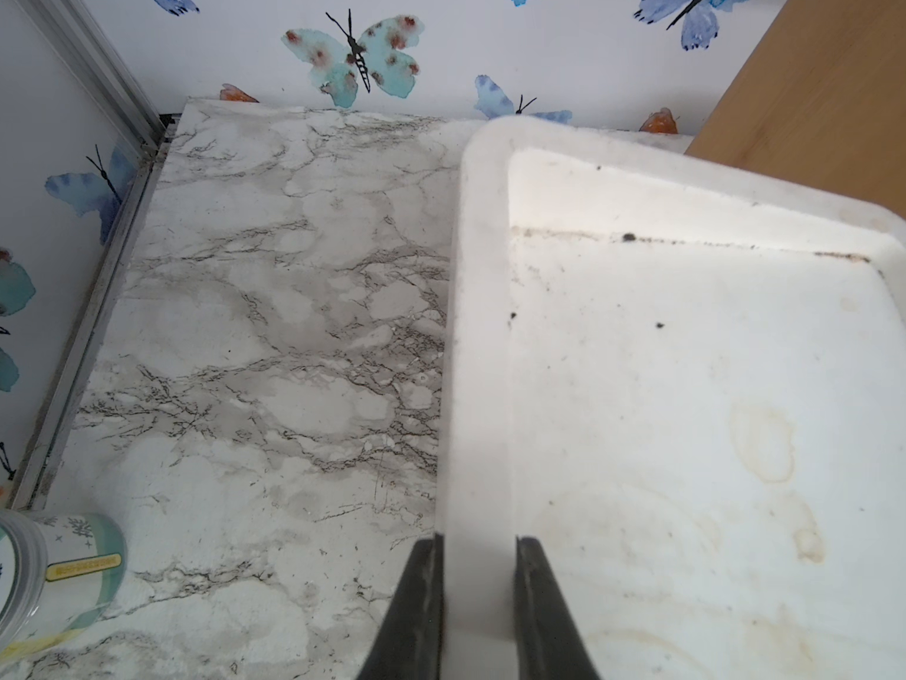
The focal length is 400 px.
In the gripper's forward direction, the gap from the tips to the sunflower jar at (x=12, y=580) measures 7.7 centimeters.
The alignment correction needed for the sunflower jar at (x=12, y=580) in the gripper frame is 25.9 centimeters left and 12.9 centimeters down.
